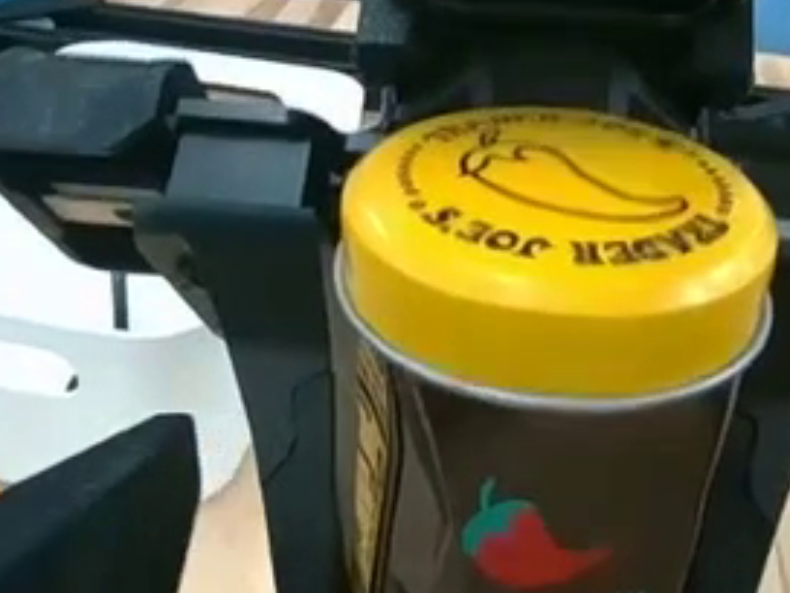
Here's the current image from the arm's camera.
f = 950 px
How wide does the hand have to open to take the yellow lid near (556, 236)?
Answer:
It's about 4.5cm across.
